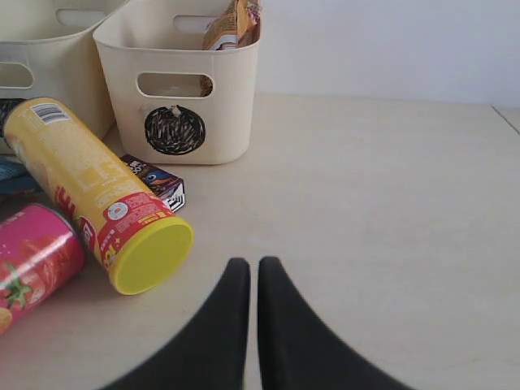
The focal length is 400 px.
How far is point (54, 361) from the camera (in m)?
0.285
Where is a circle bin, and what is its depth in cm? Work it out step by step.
Location: (154, 61)
Endpoints: (106, 82), (254, 82)
Apparent size = 254 - 106 = 148 px
True size ≈ 15.8 cm
Depth = focal length × true size / apparent size = 400 × 15.8 / 148 = 42.7 cm
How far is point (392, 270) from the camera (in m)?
0.363
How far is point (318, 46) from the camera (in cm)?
61.8
